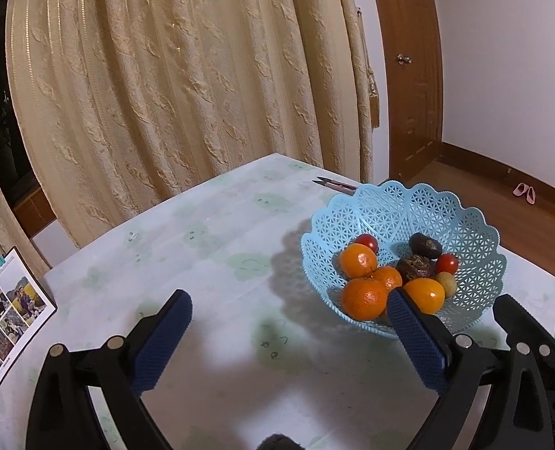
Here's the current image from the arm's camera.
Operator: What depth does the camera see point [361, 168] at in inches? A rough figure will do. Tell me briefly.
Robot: 41 inches, roughly.
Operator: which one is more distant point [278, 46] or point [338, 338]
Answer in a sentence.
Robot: Point [278, 46] is deeper.
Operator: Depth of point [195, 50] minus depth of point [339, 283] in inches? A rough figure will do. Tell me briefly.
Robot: Just about 10 inches.
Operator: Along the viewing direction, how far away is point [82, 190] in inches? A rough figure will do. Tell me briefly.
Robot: Somewhere near 21 inches.
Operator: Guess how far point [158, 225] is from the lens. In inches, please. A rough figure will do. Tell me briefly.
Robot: Depth: 17 inches.
